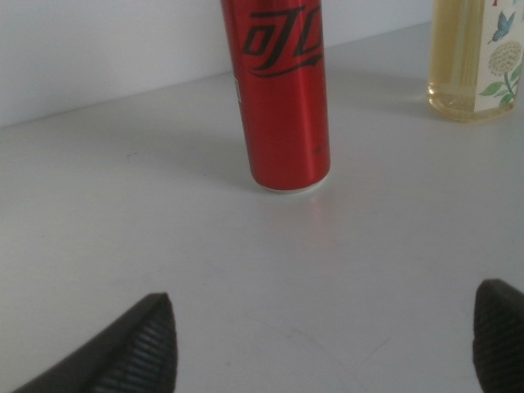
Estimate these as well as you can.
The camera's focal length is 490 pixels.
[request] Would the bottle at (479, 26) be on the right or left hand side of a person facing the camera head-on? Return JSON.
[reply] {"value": "left"}
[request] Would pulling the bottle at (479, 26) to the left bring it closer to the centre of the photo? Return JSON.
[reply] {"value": "yes"}
